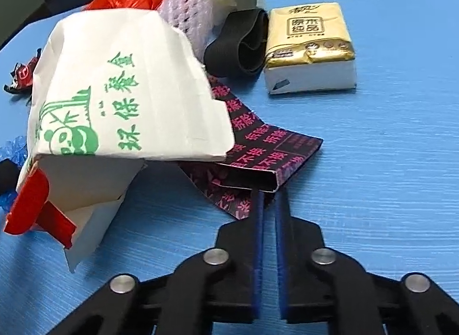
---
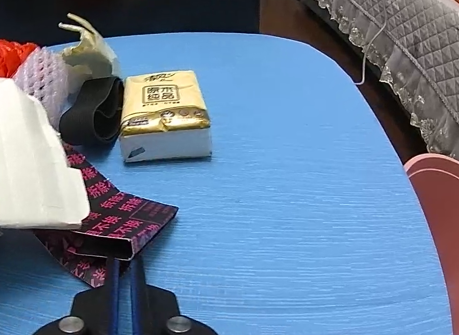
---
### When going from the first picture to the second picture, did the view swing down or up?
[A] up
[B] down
A

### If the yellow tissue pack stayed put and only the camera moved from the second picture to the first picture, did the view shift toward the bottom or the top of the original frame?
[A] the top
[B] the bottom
B

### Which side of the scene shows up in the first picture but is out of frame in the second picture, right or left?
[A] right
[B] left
B

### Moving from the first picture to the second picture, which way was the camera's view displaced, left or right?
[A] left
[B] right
B

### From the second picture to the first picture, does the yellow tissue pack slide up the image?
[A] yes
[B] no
A

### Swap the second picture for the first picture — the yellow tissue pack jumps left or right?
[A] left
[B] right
B

